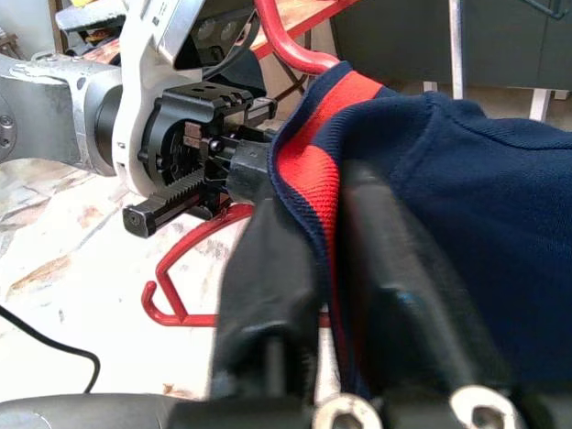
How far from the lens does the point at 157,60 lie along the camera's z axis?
0.15 meters

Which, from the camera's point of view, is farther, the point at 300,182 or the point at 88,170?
the point at 88,170

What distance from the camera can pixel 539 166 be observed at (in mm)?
86

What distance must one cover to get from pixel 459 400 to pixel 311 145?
0.06 meters

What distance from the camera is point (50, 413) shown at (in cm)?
25.3

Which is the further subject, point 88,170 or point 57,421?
point 57,421

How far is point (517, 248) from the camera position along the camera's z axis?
0.296ft

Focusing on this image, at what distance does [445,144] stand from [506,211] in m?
0.02

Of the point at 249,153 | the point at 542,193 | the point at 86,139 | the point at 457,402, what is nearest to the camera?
the point at 457,402

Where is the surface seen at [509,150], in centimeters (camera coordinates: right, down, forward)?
(5.5, -1.6, 9.0)

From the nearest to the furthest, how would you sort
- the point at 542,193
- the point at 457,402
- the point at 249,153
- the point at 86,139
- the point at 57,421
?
the point at 457,402, the point at 542,193, the point at 249,153, the point at 86,139, the point at 57,421

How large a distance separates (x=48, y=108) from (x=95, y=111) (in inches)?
1.05

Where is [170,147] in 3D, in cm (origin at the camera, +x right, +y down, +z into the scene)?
(-4.9, -2.9, 15.6)

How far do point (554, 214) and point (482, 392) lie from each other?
1.87 inches

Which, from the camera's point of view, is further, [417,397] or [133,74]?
[133,74]

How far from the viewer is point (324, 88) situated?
99 millimetres

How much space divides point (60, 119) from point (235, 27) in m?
0.10

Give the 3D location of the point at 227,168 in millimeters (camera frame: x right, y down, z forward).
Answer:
(-24, -19, 151)

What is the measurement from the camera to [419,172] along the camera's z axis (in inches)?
3.71

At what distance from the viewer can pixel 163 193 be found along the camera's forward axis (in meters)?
0.15

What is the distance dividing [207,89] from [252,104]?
0.02 meters

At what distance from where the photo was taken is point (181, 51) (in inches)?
6.18

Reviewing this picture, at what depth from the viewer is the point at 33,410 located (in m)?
0.25
